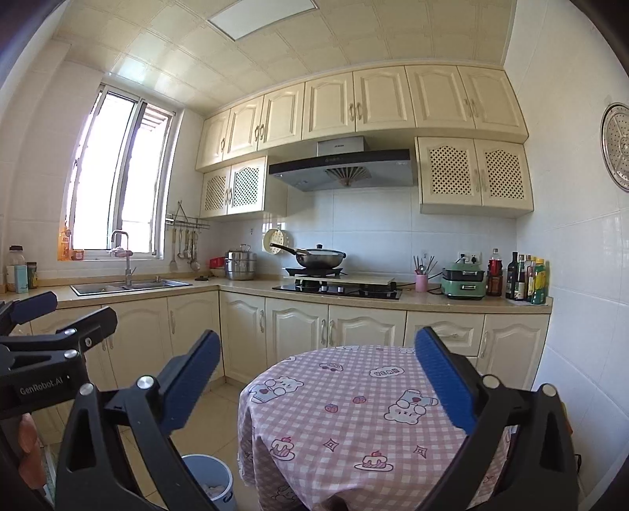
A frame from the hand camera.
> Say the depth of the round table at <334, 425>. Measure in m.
Around 0.36 meters.
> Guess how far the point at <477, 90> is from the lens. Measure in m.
Around 0.99 meters.
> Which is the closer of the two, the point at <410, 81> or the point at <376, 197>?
The point at <410, 81>.
